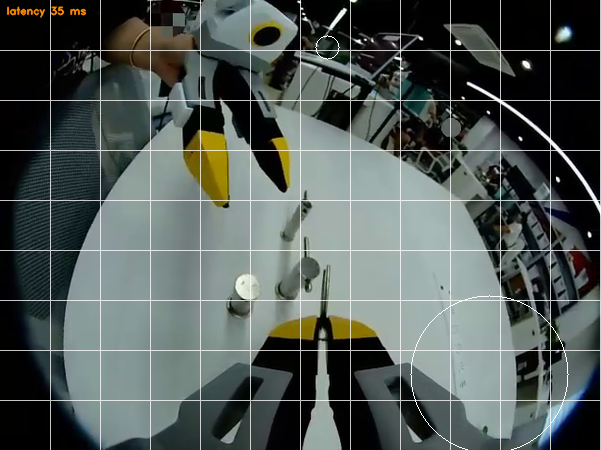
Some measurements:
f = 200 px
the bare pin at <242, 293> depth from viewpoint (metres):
0.12
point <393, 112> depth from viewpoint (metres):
1.44
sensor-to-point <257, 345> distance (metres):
0.16
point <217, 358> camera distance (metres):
0.14
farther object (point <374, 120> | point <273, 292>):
point <374, 120>
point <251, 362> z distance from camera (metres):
0.15
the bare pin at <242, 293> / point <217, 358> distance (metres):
0.08
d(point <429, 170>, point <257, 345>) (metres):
2.66
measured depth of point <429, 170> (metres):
2.15
